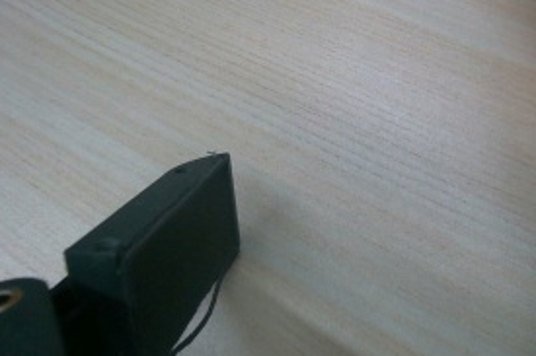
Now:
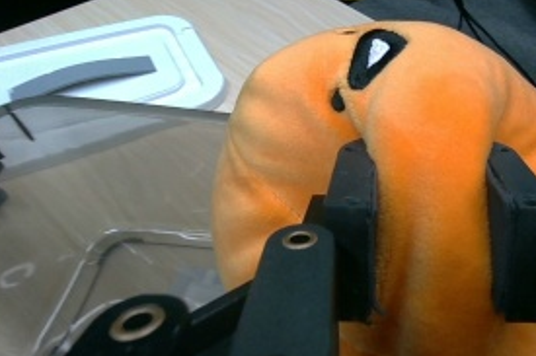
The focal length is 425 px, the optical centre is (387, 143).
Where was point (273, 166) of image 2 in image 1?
out of view
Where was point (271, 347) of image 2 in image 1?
on the gripper
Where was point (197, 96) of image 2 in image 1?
out of view
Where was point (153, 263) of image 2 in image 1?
out of view
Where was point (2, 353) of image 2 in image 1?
out of view
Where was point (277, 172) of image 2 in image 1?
out of view
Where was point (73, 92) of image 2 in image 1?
out of view
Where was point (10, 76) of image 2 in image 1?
out of view
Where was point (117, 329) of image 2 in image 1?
on the gripper
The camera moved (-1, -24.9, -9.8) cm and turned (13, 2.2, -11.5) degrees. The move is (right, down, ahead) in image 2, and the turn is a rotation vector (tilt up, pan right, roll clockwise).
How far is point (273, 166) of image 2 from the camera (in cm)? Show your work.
In image 1: out of view, so can't triangulate
Estimated depth ≈ 11.8 cm
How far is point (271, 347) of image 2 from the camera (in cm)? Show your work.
In image 1: it moves with the camera, so can't triangulate
Estimated depth ≈ 4.8 cm
